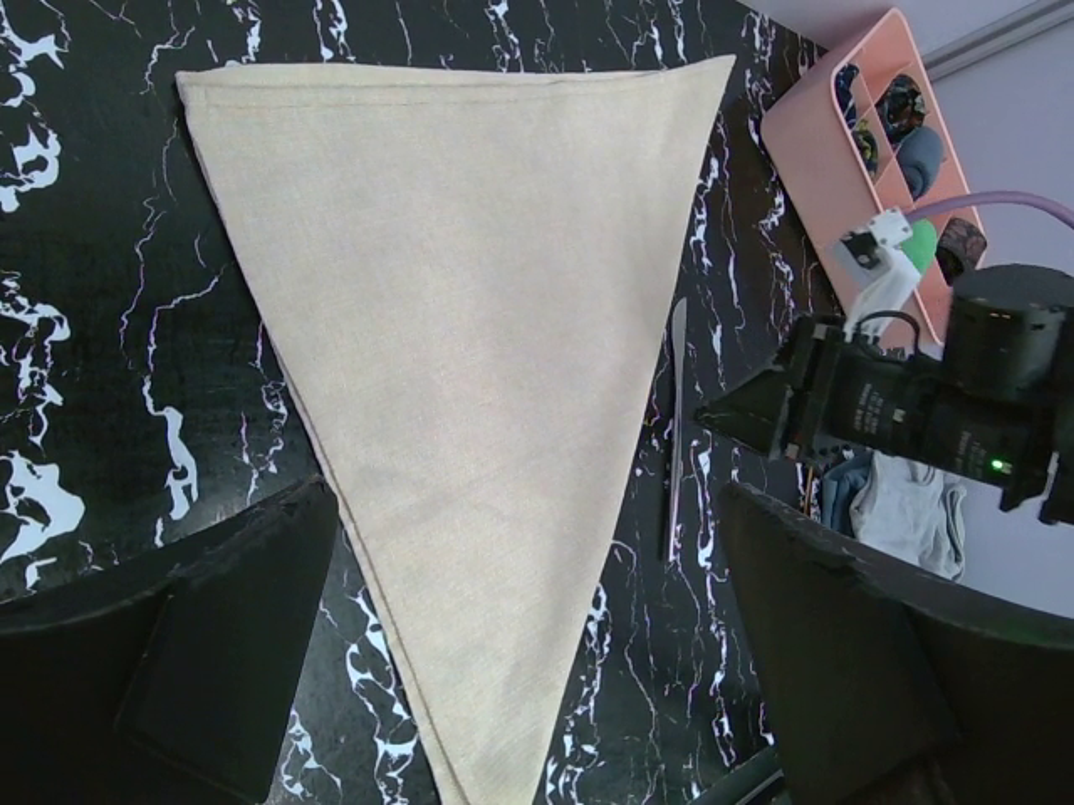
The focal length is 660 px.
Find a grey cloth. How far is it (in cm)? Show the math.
Pixel: (923, 150)
Opposite edges: (911, 130), (932, 182)
Size in pixels = sqrt((932 - 911)**2 + (182 - 130)**2) = 56 px
True size ~ 6.1 cm
Distance = focal length * true size / size in pixels = 660 * 6.1 / 56 = 71.9 cm
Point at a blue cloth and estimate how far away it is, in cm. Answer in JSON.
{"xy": [841, 485], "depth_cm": 64.9}
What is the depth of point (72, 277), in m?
0.287
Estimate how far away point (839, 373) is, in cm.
40.5
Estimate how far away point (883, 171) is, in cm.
67.8
